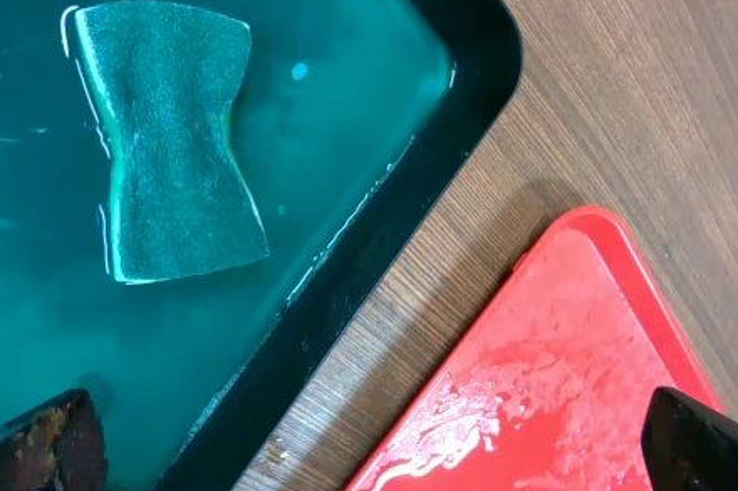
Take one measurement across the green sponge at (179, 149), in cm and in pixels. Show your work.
Real span ≈ 8.9 cm
Edges: (156, 2), (199, 274)
Span in the image = √((199 - 156)² + (274 - 2)²) = 275 px
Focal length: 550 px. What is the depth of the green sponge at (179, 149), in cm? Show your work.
Distance = focal length × real span / span in the image = 550 × 8.9 / 275 = 17.8 cm
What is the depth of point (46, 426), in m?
0.08
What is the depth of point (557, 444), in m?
0.34
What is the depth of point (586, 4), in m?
0.31
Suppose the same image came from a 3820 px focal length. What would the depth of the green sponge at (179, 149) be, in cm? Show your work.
Distance = focal length × real span / span in the image = 3820 × 8.9 / 275 = 123.6 cm
